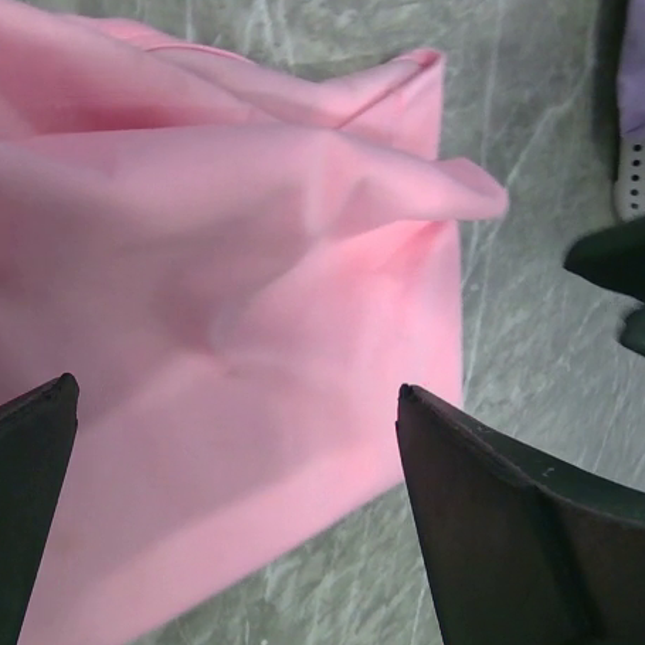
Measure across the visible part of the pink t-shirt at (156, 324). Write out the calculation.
Real span ≈ 20.5 cm
Edge pixels: (156, 31), (156, 625)
Span in pixels = 625 − 31 = 594 px
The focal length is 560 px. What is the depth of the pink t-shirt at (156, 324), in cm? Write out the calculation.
Distance from the camera = focal length × real span ÷ span in pixels = 560 × 20.5 ÷ 594 = 19.3 cm
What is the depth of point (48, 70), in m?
0.142
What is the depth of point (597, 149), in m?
0.412
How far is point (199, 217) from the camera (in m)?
0.156
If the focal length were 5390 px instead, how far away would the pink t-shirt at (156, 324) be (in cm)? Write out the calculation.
Distance from the camera = focal length × real span ÷ span in pixels = 5390 × 20.5 ÷ 594 = 186.0 cm
